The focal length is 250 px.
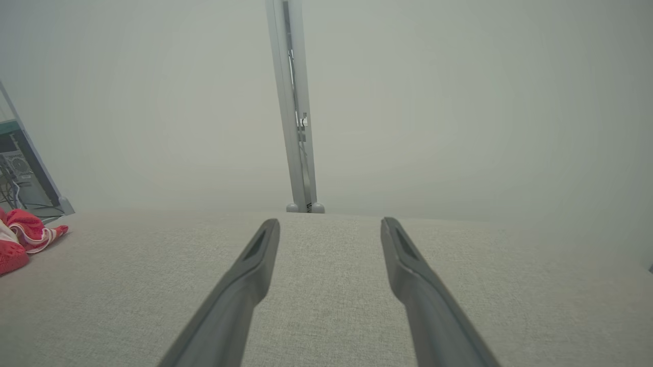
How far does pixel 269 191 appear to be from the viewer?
76.8 centimetres

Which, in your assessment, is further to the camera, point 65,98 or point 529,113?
point 65,98

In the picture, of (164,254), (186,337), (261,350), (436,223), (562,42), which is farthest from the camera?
(562,42)

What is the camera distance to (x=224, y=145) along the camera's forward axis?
720 millimetres

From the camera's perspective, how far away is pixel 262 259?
8.2 centimetres

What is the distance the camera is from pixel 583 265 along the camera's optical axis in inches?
11.99

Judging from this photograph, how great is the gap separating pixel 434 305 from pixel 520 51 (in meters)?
0.652

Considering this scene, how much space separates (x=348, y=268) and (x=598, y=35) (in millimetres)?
658

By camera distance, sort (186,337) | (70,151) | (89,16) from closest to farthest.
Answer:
1. (186,337)
2. (89,16)
3. (70,151)

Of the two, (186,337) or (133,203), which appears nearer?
(186,337)

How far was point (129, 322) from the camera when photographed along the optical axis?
254 millimetres

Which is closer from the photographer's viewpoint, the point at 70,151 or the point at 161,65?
the point at 161,65

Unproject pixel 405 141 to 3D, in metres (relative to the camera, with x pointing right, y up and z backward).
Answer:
(0.197, 0.156, -0.625)

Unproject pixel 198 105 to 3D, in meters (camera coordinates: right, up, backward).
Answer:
(-0.348, 0.270, -0.679)

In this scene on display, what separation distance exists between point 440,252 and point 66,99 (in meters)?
1.112

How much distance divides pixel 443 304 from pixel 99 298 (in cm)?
37.7

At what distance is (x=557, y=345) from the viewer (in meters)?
0.214

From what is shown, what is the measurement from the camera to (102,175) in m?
0.859

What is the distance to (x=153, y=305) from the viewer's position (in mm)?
273

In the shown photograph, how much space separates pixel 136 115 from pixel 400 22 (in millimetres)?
753

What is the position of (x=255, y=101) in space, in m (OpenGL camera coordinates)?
(-0.183, 0.267, -0.648)

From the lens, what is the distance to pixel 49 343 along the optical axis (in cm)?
23.6

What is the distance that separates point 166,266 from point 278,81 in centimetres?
48.9
